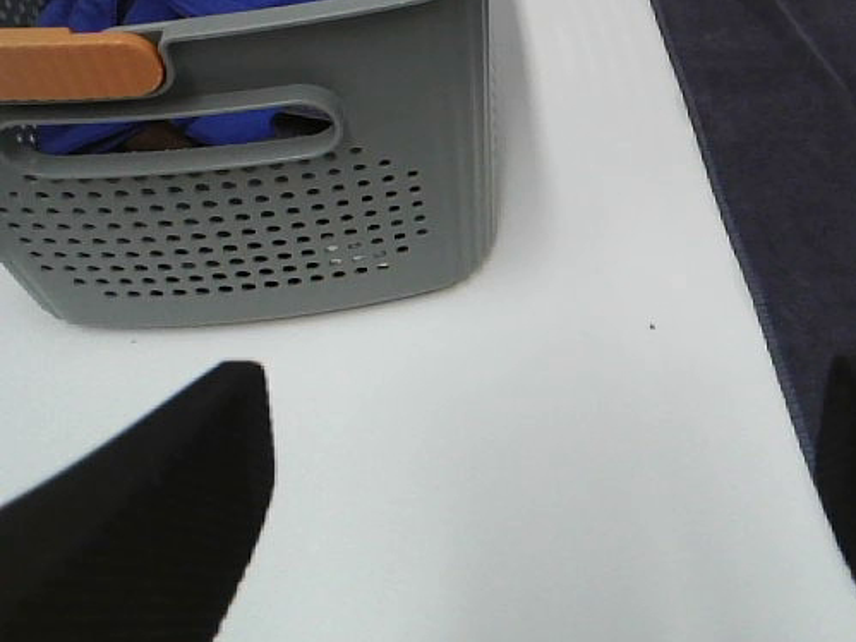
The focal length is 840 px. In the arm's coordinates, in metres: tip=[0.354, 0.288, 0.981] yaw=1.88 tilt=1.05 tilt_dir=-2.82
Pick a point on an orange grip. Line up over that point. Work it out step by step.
Orange grip: at (79, 62)
Going straight down, the gripper lands: below the image
Error right in the image ~ -0.147 m
Error up in the image ~ 0.152 m
Image right, in the arm's axes = (cos(yaw), sin(yaw)) = (cos(1.88), sin(1.88)) = (-0.304, 0.953)
Image up, in the arm's axes = (-sin(yaw), cos(yaw)) = (-0.953, -0.304)
Move = error right * image right + error up * image up = -0.147 * (-0.304, 0.953) + 0.152 * (-0.953, -0.304) = (-0.100, -0.186) m
Target = tip + move = (0.354, 0.288) + (-0.100, -0.186) = (0.254, 0.102) m
Distance to move = sqrt((-0.100)**2 + (-0.186)**2) = 0.211 m
Already lined up (within 0.02 m)? 0.211 >= 0.02, so no
